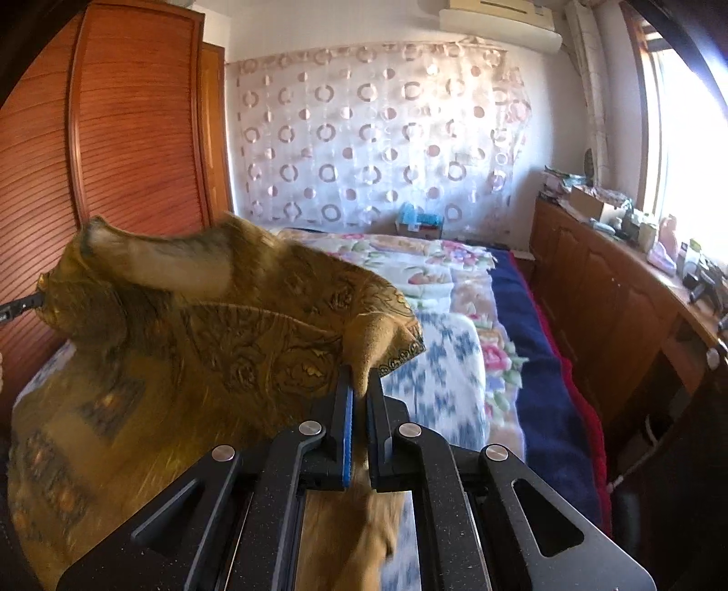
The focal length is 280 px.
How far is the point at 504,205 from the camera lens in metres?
1.753

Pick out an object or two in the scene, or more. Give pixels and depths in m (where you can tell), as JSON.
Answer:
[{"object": "garment", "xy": [219, 346]}, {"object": "floral bedspread", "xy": [437, 273], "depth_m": 1.096}, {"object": "cluttered sideboard", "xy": [628, 291]}, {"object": "blue-flowered cloth", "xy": [437, 387], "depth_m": 0.269}]

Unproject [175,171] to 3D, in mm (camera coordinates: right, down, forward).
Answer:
(-839, -604, 1005)

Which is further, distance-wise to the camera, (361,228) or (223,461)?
(361,228)

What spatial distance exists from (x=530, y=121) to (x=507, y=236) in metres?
0.921

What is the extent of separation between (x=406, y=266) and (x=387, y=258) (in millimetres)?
105

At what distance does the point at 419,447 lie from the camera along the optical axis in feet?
0.219

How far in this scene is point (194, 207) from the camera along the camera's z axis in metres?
1.192

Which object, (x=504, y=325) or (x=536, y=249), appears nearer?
(x=504, y=325)

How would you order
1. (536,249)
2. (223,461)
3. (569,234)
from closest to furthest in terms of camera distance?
1. (223,461)
2. (569,234)
3. (536,249)

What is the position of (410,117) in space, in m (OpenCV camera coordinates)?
(0.376, -1.273, 1.615)

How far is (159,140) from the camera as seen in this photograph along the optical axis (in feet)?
2.796

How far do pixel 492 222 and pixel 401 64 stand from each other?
4.389ft

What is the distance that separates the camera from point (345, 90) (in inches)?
62.34

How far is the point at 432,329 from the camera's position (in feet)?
1.137

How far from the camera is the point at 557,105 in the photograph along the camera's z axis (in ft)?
4.098

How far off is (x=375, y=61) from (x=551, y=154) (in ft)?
4.707

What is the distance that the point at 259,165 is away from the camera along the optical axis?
199.9 centimetres
